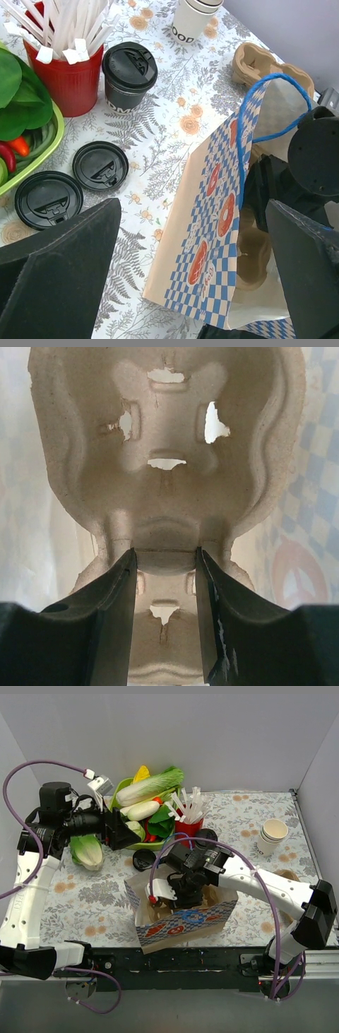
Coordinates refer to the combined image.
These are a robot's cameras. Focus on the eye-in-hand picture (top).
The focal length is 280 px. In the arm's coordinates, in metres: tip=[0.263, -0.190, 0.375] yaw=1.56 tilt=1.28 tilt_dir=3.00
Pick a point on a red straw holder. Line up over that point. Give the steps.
Red straw holder: pixel (67, 78)
Spot straight below the gripper: (112, 255)
Offset right in the picture ≈ -0.104 m
Offset up in the picture ≈ 0.230 m
Picture right, in the arm's axes = (cos(yaw), sin(yaw)) = (cos(1.56), sin(1.56)) = (0.011, 1.000)
Picture up, in the arm's axes = (-sin(yaw), cos(yaw)) = (-1.000, 0.011)
Move = offset right × picture right + offset up × picture up = -0.104 × (0.011, 1.000) + 0.230 × (-1.000, 0.011) = (-0.231, -0.101) m
New position = tip + move = (0.263, -0.190) + (-0.231, -0.101) = (0.032, -0.291) m
Distance to move = √((-0.231)² + (-0.101)²) = 0.252 m
Already lined up (within 0.02 m)? 0.252 ≥ 0.02, so no
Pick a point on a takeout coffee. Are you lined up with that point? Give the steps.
Takeout coffee: pixel (130, 74)
Spot straight below the gripper: (112, 255)
Offset right in the picture ≈ -0.018 m, after correcting for the viewing angle (in raw pixels, the point is right of the landing spot)
Offset up in the picture ≈ 0.266 m
Picture right, in the arm's axes = (cos(yaw), sin(yaw)) = (cos(1.56), sin(1.56)) = (0.011, 1.000)
Picture up, in the arm's axes = (-sin(yaw), cos(yaw)) = (-1.000, 0.011)
Move = offset right × picture right + offset up × picture up = -0.018 × (0.011, 1.000) + 0.266 × (-1.000, 0.011) = (-0.266, -0.015) m
New position = tip + move = (0.263, -0.190) + (-0.266, -0.015) = (-0.003, -0.205) m
Distance to move = √((-0.266)² + (-0.015)²) = 0.266 m
Lined up (within 0.02 m)? 0.266 ≥ 0.02, so no
